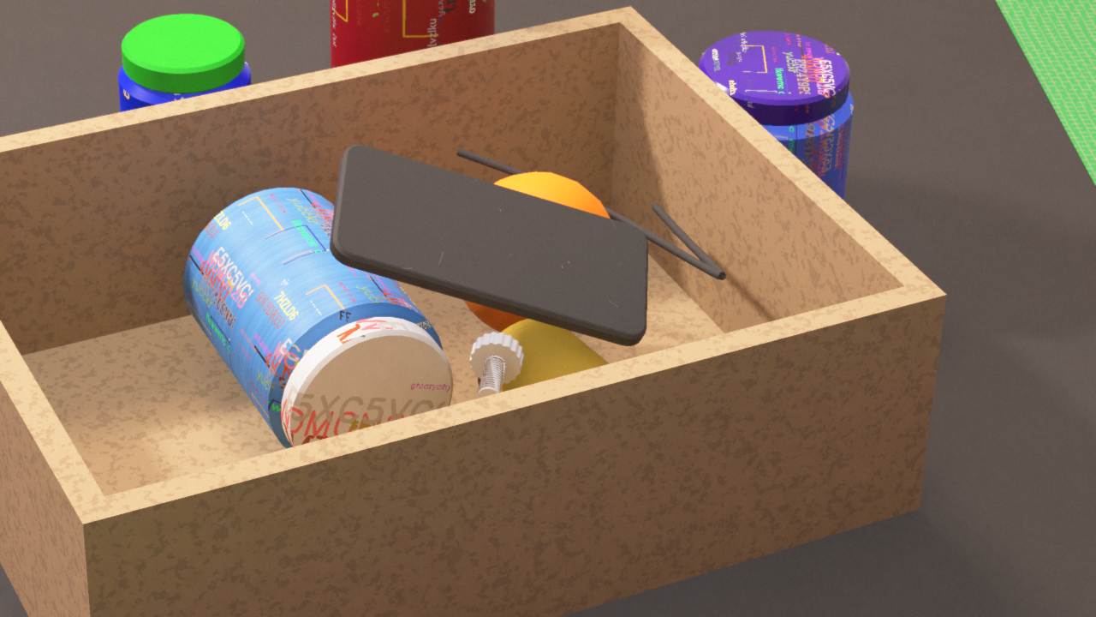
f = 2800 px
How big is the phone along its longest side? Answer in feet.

0.5 feet.

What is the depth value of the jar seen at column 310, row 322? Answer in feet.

4.2 feet.

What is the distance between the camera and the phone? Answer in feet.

4.2 feet.

